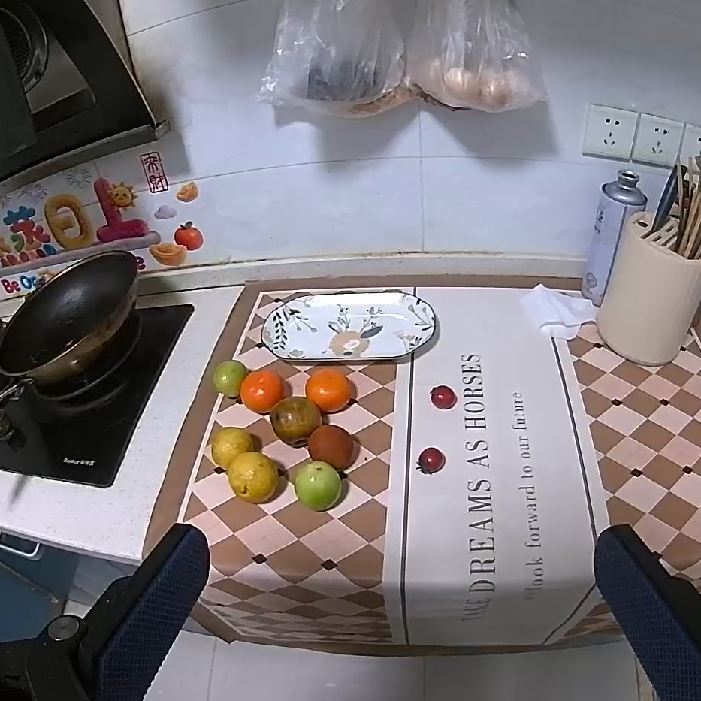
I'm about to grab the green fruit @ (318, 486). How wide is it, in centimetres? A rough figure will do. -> 5 centimetres.
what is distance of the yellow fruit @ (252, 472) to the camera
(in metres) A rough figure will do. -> 0.51 metres.
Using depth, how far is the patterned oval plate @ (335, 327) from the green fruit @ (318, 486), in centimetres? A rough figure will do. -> 31 centimetres.
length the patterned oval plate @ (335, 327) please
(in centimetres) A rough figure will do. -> 28 centimetres.
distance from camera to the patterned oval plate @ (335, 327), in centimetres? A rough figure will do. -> 74 centimetres.
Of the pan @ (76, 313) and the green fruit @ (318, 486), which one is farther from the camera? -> The pan.
